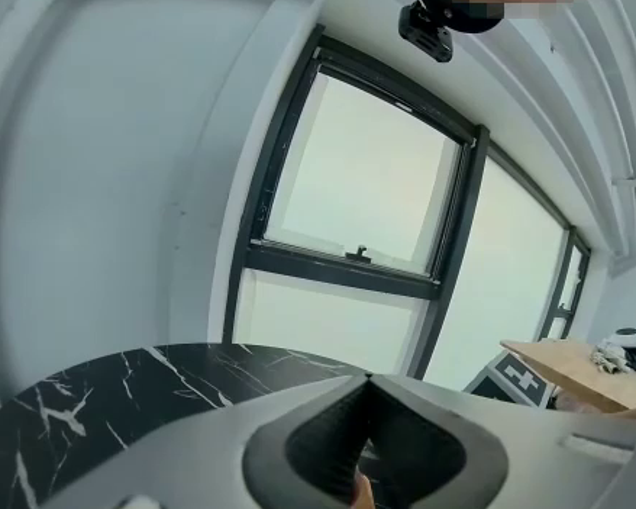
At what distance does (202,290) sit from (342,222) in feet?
1.950

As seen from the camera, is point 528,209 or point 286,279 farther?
point 528,209

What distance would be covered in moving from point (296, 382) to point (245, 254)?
45.4 centimetres

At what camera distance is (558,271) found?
4.260 feet

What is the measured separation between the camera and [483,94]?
2.130ft

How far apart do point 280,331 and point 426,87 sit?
1262 mm

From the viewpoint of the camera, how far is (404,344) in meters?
1.028

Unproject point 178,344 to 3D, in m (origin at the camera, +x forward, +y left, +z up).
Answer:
(0.442, 0.316, -0.191)

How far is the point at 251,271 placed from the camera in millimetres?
810

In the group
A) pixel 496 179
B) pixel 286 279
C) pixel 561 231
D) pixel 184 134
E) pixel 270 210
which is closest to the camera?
pixel 184 134

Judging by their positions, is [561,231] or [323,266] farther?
[561,231]

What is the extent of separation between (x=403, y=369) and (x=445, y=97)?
4.630 ft

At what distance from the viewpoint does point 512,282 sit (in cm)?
115.8

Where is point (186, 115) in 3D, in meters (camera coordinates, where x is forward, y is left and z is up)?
(0.418, 0.297, 0.299)

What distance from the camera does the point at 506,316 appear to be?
1199 mm

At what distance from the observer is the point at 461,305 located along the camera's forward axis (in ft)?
3.508

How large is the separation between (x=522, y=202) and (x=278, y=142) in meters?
1.555

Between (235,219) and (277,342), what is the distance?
552 millimetres

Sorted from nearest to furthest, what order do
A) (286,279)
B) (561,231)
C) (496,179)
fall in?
(286,279) → (496,179) → (561,231)

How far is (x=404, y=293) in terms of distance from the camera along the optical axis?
3.019 feet

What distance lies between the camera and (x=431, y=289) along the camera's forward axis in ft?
3.098

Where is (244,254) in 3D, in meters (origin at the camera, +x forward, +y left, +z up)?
(0.722, 0.242, 0.001)

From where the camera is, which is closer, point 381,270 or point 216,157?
point 216,157
